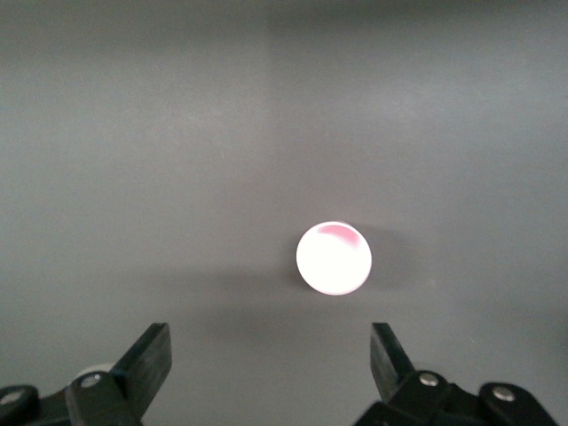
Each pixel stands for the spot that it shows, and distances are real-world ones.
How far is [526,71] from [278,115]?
284mm

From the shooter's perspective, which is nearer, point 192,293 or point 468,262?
point 468,262

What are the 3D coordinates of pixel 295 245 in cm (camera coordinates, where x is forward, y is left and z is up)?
(44.3, -1.2, -4.0)

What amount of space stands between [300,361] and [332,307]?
88 millimetres

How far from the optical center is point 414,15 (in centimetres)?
39.3

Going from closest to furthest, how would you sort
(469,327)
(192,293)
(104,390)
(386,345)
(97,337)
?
1. (104,390)
2. (386,345)
3. (469,327)
4. (192,293)
5. (97,337)

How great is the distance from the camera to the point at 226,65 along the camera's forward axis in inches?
17.35

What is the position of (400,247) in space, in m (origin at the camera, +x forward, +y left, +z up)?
(0.418, -0.139, -0.040)

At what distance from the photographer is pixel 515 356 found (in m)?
0.404

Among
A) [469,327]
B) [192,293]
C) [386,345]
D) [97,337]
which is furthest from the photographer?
[97,337]

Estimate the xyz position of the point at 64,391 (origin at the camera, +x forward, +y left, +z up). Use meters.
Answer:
(0.106, 0.069, -0.055)

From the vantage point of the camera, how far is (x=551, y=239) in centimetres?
38.6

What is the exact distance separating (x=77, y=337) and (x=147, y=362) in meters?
0.495

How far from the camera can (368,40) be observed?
1.329ft

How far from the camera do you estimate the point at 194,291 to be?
1.562ft

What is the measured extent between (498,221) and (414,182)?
10.5cm

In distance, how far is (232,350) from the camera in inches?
18.63

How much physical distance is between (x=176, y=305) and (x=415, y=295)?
0.322m

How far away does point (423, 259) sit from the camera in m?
0.415

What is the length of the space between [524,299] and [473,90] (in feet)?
0.817

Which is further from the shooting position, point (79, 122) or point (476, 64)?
point (79, 122)

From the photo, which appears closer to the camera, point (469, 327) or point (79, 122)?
point (469, 327)

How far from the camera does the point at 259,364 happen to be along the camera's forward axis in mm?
467
